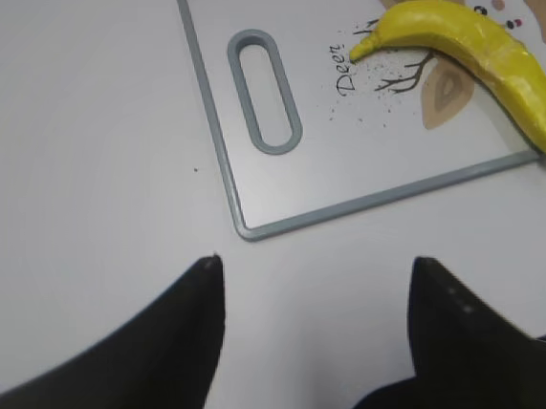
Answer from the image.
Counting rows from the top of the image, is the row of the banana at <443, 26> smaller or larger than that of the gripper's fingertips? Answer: Smaller
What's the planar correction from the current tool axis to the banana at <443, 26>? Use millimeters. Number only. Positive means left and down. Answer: (-97, -48)
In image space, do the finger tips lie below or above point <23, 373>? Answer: Above
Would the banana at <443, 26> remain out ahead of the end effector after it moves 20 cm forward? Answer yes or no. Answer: Yes
